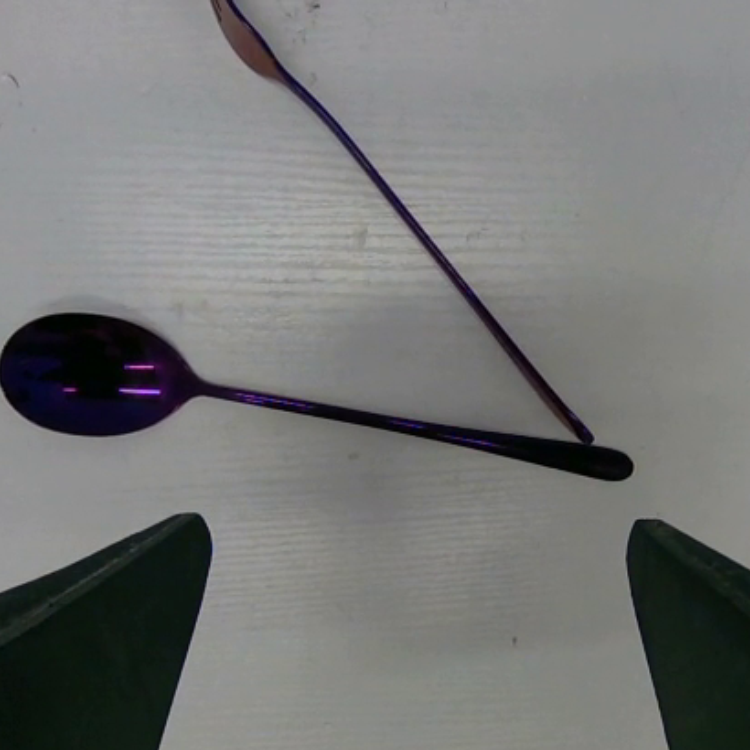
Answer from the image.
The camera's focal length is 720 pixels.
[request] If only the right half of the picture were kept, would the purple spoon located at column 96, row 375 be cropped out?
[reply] yes
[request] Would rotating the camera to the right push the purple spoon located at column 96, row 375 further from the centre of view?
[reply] yes
